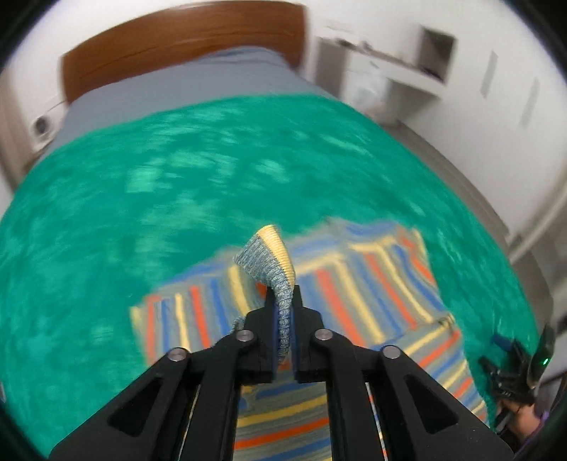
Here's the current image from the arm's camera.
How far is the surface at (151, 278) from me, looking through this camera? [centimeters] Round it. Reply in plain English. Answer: From where the picture was taken, the surface at (151, 278) is about 25cm away.
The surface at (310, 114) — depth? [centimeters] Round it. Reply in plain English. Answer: The distance between the lens and the surface at (310, 114) is 61cm.
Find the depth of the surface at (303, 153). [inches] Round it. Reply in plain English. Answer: The surface at (303, 153) appears at a camera distance of 18in.
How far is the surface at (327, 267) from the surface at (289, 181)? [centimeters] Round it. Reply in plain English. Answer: The Euclidean distance from the surface at (327, 267) to the surface at (289, 181) measures 19cm.
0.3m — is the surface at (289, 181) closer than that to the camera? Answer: no
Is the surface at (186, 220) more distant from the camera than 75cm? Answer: no
